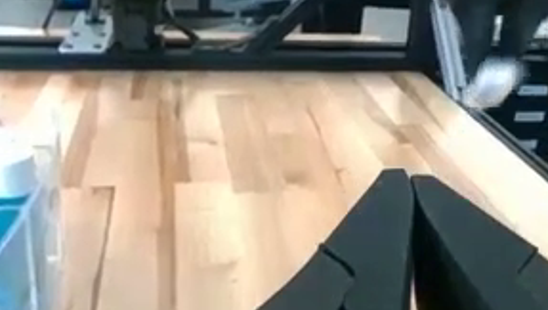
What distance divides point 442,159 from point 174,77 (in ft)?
1.050

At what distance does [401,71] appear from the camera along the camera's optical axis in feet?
2.535

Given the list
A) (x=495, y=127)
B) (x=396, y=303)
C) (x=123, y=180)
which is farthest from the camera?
(x=495, y=127)

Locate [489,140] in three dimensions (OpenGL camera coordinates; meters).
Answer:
(0.215, 0.014, -0.595)

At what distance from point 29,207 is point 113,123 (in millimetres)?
273

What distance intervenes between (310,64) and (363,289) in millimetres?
700

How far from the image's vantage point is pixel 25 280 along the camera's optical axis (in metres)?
0.326

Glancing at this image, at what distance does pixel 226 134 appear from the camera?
1.904ft

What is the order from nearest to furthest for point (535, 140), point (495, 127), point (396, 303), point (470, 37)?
point (396, 303)
point (470, 37)
point (495, 127)
point (535, 140)

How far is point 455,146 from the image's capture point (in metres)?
0.578

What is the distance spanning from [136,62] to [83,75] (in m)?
0.061

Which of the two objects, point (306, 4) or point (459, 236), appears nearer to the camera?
point (459, 236)

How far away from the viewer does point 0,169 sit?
1.070ft

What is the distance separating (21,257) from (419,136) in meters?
0.385

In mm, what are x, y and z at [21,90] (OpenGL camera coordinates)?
(-251, 67, -654)

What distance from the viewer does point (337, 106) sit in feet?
2.147

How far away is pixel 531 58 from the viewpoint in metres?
0.798

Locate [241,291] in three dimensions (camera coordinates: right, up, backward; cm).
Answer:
(-1.8, -8.1, -38.8)

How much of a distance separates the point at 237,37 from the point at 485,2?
457 mm

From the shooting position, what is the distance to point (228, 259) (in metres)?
0.416

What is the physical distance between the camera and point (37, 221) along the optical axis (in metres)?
0.337

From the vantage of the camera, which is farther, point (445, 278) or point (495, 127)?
point (495, 127)
